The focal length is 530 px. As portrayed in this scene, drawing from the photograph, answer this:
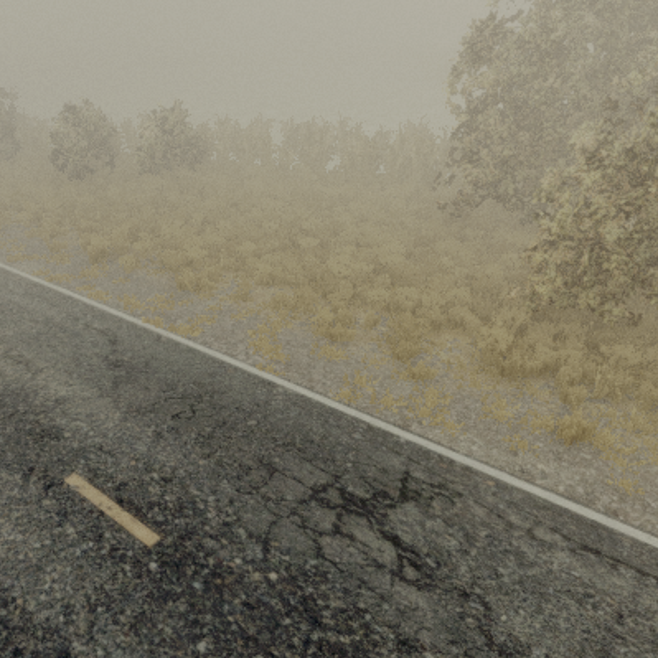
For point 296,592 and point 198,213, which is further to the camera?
point 198,213

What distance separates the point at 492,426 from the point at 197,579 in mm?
5036

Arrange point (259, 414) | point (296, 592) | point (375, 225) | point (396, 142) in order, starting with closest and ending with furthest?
point (296, 592), point (259, 414), point (375, 225), point (396, 142)

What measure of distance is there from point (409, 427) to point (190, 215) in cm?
1253

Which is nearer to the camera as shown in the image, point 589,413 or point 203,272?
point 589,413

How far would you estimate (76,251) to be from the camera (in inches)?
577

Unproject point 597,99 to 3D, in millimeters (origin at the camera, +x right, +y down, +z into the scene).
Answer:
(5953, -5101, 13727)

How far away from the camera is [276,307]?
1168 cm

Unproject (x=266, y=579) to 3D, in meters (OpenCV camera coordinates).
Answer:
(-0.68, 2.69, 5.35)

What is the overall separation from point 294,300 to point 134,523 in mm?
6437

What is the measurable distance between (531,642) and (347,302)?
24.8 ft

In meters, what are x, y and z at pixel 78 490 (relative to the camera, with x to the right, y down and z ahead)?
(-3.26, 2.09, 6.28)

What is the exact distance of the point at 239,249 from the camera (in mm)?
13953

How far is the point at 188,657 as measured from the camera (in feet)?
14.9

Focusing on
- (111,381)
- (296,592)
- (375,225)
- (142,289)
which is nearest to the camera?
(296,592)

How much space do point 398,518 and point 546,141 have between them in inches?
415

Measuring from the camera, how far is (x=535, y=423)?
834cm

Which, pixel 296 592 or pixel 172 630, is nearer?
pixel 172 630

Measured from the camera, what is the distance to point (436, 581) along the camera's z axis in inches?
217

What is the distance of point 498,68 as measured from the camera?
46.1ft

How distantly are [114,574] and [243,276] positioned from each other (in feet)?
28.6

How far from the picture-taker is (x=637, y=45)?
45.1 feet

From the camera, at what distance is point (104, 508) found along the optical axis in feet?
19.8
